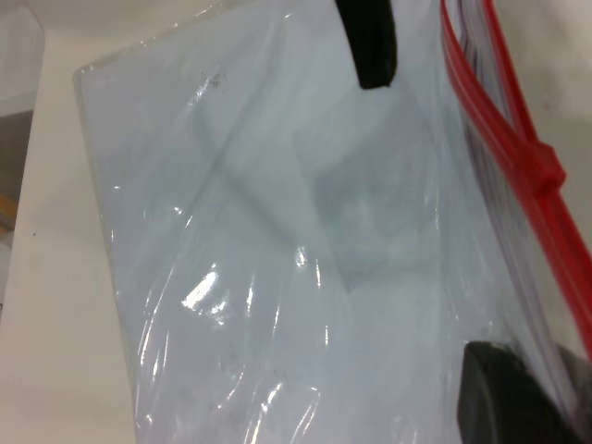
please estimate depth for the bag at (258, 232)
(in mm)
267 millimeters
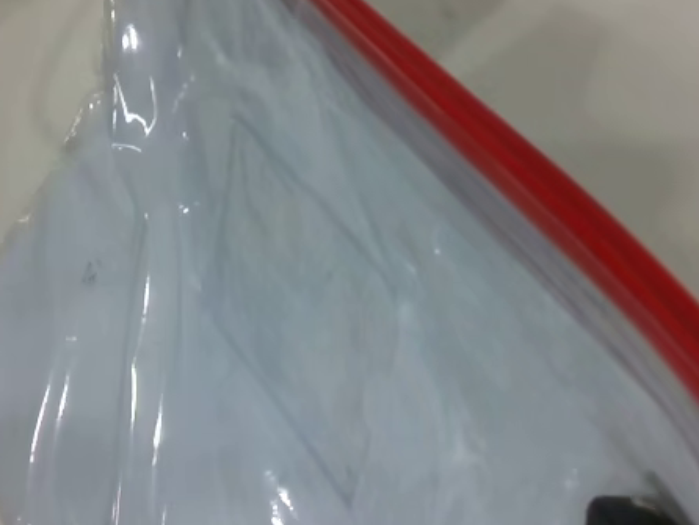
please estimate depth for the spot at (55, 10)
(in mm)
426 millimeters
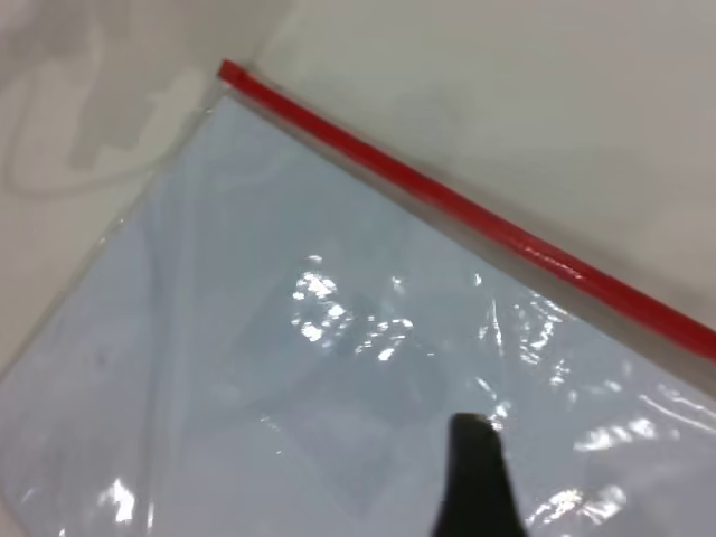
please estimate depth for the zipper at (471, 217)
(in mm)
268 millimeters
